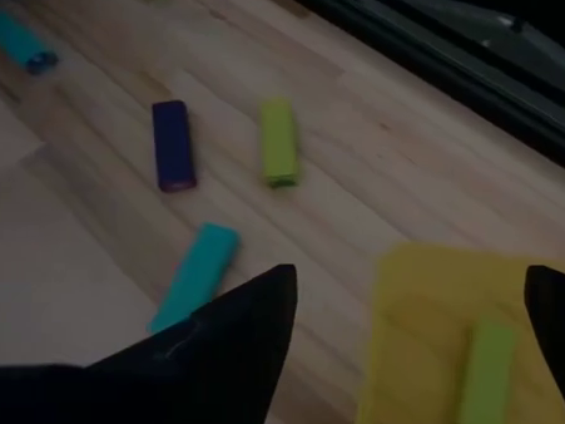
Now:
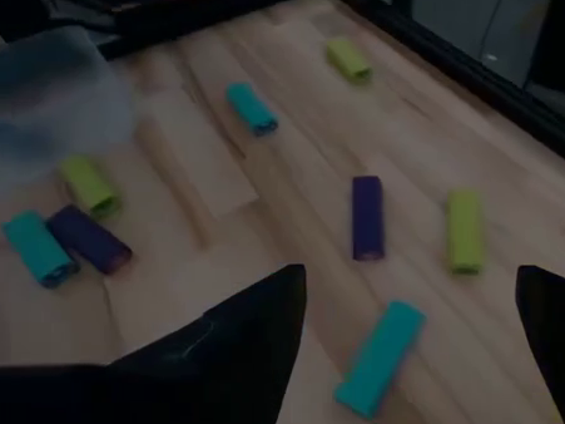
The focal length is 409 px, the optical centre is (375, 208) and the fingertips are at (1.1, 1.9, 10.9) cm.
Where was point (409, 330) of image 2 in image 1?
[223, 250]
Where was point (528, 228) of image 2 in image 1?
[347, 130]
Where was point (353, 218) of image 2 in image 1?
[155, 148]
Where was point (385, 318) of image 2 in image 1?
[198, 242]
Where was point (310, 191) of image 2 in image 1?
[106, 127]
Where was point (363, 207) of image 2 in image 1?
[168, 135]
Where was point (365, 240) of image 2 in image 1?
[173, 170]
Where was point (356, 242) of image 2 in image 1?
[161, 173]
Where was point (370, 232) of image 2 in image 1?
[179, 162]
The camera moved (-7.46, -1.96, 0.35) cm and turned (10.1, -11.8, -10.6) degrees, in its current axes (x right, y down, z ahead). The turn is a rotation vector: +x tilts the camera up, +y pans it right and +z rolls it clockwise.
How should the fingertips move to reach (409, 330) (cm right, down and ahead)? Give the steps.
In image 1: (223, 250)
Lens distortion: small
Corrected for the turn = (223, 250) rotated by (-10.1, 11.8, 10.6) degrees = (299, 300)
Disparity in x = 299 - 409 = -110 px
Pixels from centre = 299 - 375 = -76 px
Depth = (focal length × move right - pixels from centre × move ahead) / disparity = (409 × (-7.46) - (-76) × 0.35) / (-110) = (-3051.14 - (-26.6)) / (-110) = -3024.54 / (-110) = 27.5 cm
Right of the camera = (x - centre x) × depth / focal length = (409 - 375) × 27.5 / 409 = 2.3 cm
Down from the camera = (y - centre y) × depth / focal length = (330 - 208) × 27.5 / 409 = 8.2 cm
Offset = (right, down, depth) - fingertips = (2.3, 8.2, 27.5) - (1.1, 1.9, 10.9) = (1.2, 6.3, 16.6) cm
Between the fingers? no
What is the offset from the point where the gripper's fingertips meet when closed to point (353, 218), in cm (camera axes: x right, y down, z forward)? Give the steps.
In image 1: (155, 148)
Lens distortion: small
Corrected for the turn = (155, 148) rotated by (-10.1, 11.8, 10.6) degrees = (263, 194)
Disparity in x = 263 - 353 = -90 px
Pixels from centre = 263 - 375 = -112 px
Depth = (focal length × move right - pixels from centre × move ahead) / disparity = (409 × (-7.46) - (-112) × 0.35) / (-90) = (-3051.14 - (-39.2)) / (-90) = -3011.94 / (-90) = 33.5 cm
Right of the camera = (x - centre x) × depth / focal length = (353 - 375) × 33.5 / 409 = -1.8 cm
Down from the camera = (y - centre y) × depth / focal length = (218 - 208) × 33.5 / 409 = 0.8 cm
Offset = (right, down, depth) - fingertips = (-1.8, 0.8, 33.5) - (1.1, 1.9, 10.9) = (-2.9, -1.1, 22.6) cm
Between the fingers? no
